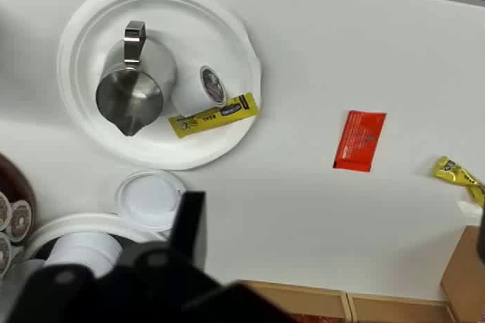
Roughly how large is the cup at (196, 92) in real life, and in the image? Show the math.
Real span ≈ 5.8 cm
Opposite edges: (173, 104), (220, 81)
Span in pixels = √((220 - 173)² + (104 - 81)²) = 52 px
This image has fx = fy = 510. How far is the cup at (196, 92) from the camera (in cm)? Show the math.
Distance from the camera = focal length · real span / span in pixels = 510 · 5.8 / 52 = 56.9 cm
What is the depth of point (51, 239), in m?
0.657
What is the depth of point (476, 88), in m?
0.600
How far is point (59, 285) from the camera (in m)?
0.104
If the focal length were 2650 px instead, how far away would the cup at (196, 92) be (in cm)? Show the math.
Distance from the camera = focal length · real span / span in pixels = 2650 · 5.8 / 52 = 295.6 cm
